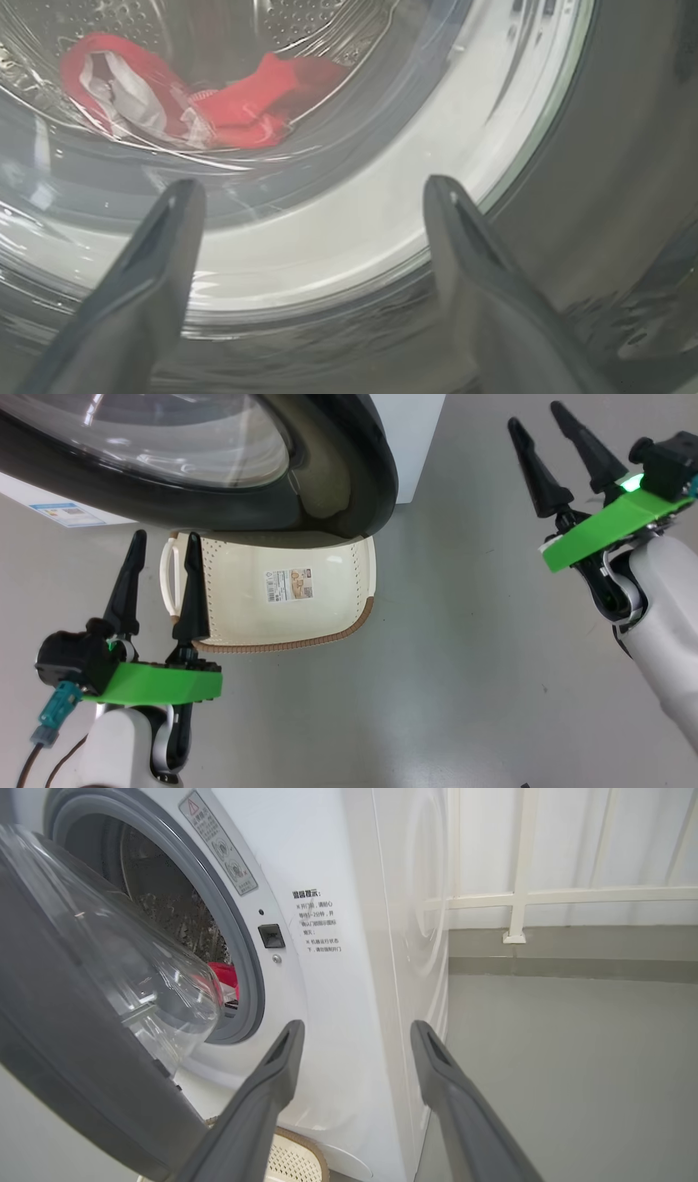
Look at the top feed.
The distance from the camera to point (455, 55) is 31.6 centimetres.
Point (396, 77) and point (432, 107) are 3.2 centimetres apart.
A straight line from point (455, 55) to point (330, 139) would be 8.8 centimetres long.
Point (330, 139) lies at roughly 33.2 centimetres from the camera.
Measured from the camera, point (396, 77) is 31.3 centimetres away.
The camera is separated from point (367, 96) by 32.5 centimetres.
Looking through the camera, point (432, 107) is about 33.2 centimetres away.
